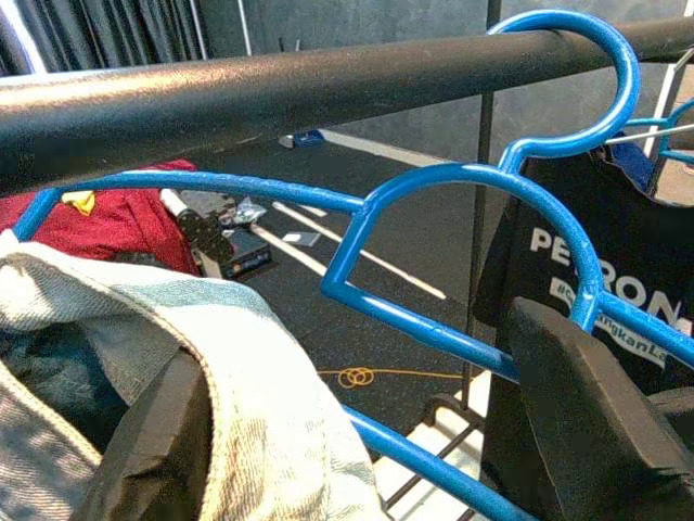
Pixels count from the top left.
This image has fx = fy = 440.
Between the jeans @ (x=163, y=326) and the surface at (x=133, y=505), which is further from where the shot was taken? jeans @ (x=163, y=326)
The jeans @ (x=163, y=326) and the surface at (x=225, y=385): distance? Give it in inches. 0.8
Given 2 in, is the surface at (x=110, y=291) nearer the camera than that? nope
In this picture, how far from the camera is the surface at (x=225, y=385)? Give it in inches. 3.1
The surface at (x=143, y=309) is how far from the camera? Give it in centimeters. 9.2
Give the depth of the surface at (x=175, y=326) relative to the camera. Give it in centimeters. 8.8
